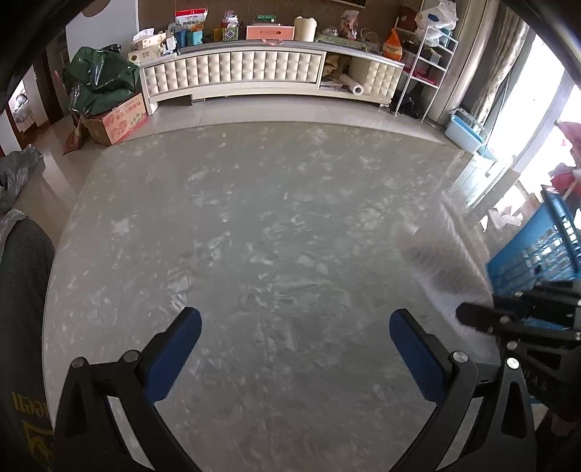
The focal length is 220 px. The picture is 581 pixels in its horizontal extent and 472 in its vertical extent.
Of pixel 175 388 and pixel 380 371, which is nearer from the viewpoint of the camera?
pixel 175 388

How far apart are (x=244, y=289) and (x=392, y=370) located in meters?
0.14

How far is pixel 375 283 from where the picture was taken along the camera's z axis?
18.1 centimetres

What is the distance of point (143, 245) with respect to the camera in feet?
0.56

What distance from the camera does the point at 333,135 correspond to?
28.8 cm

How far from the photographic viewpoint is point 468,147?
1.25m

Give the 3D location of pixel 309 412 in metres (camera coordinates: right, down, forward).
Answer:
(0.011, 0.119, 0.124)

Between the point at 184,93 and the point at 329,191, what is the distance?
134.6 cm

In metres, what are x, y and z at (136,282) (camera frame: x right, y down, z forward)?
(-0.134, 0.034, 0.154)

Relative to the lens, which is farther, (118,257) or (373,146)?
(373,146)

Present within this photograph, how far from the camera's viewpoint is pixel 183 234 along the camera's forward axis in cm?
18.3

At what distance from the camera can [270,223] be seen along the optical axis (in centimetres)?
20.0

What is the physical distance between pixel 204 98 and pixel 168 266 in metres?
1.41

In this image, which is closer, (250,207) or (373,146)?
(250,207)

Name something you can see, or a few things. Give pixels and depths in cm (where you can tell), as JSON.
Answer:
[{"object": "cloth", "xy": [439, 261], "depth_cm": 20.0}, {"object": "long cream tufted cabinet", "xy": [254, 69], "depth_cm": 99.2}, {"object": "cardboard box", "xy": [120, 120], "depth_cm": 80.2}, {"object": "bare table", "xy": [254, 217], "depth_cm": 20.1}, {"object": "basket", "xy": [534, 254]}, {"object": "wire shelf", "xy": [425, 61]}]

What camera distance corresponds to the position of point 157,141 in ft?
0.82

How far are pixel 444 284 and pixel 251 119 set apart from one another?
1167 millimetres

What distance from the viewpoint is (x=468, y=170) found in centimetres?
32.4
